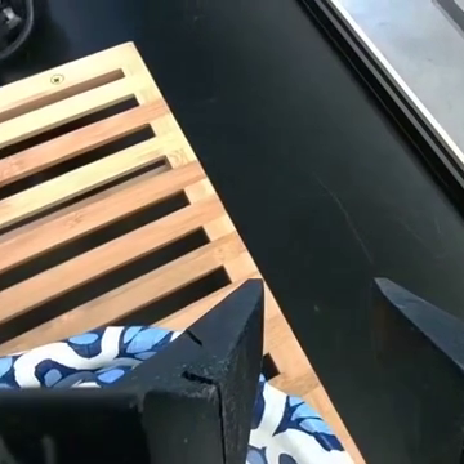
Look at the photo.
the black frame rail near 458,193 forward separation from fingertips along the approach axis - 13.1 inches
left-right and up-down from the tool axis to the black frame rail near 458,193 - 6.7 inches to the right, 2.5 inches down
